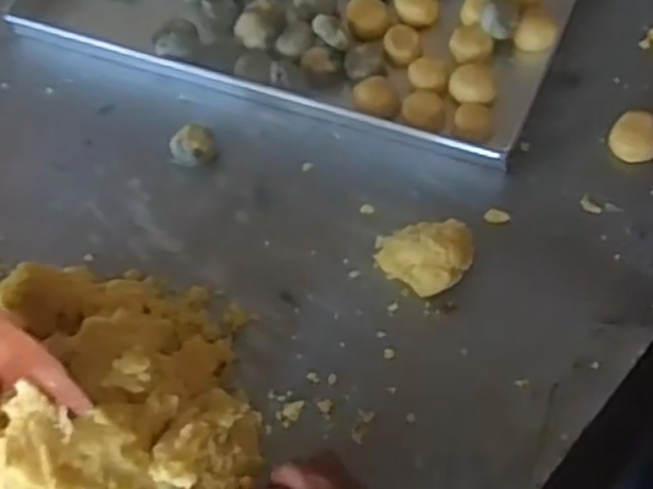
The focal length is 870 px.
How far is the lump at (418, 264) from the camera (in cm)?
67.1
